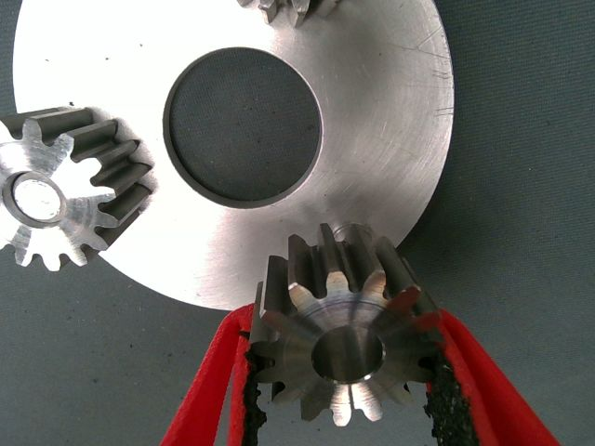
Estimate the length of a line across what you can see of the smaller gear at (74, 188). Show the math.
Actual size ~ 4.3 cm
Edges: (74, 109), (74, 263)
Size in the image = 263 - 109 = 154 px
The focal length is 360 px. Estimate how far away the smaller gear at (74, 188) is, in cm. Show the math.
Distance = focal length * actual size / size in the image = 360 * 4.3 / 154 = 10.1 cm
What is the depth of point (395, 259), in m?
0.082
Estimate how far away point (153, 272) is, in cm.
13.2
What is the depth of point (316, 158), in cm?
12.3
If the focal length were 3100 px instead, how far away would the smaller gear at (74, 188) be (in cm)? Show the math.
Distance = focal length * actual size / size in the image = 3100 * 4.3 / 154 = 86.6 cm
